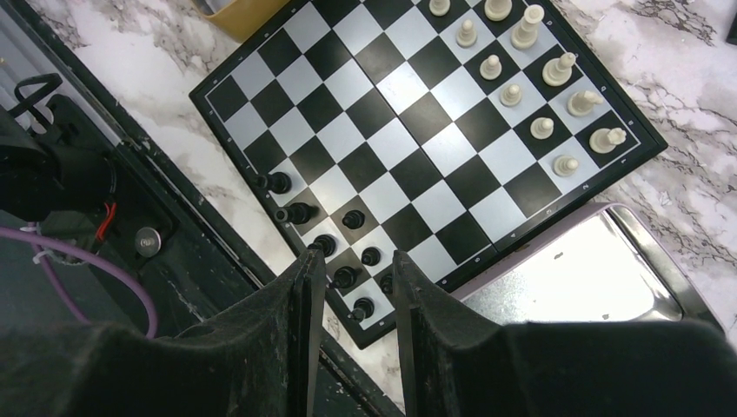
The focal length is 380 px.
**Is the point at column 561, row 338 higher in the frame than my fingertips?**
No.

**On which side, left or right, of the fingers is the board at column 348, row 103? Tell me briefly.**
Left, that's it.

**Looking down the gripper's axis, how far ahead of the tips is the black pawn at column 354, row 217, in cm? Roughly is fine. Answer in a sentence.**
It's 12cm.

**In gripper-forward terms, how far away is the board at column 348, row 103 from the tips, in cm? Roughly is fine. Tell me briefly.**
About 19cm.

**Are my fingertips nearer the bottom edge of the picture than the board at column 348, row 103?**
Yes.

